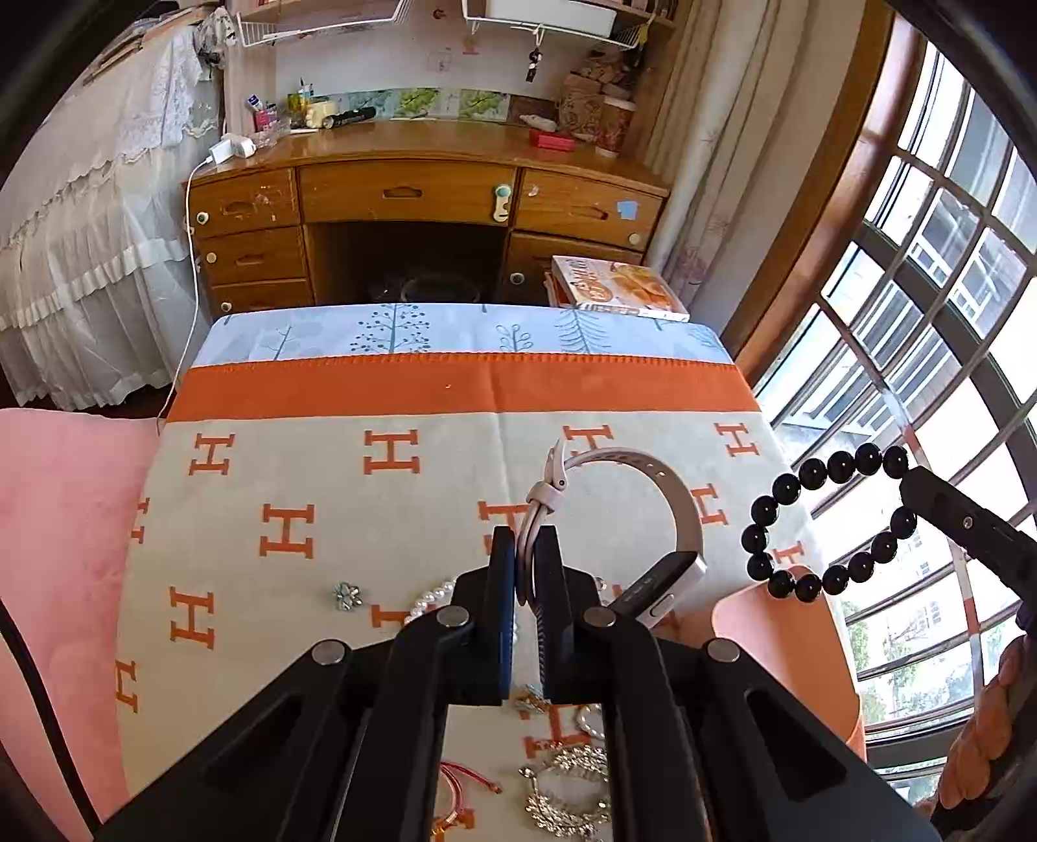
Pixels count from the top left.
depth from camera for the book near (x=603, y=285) 703 mm.
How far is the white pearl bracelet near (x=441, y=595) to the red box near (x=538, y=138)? 970 mm.
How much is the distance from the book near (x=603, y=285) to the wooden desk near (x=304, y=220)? 702 mm.
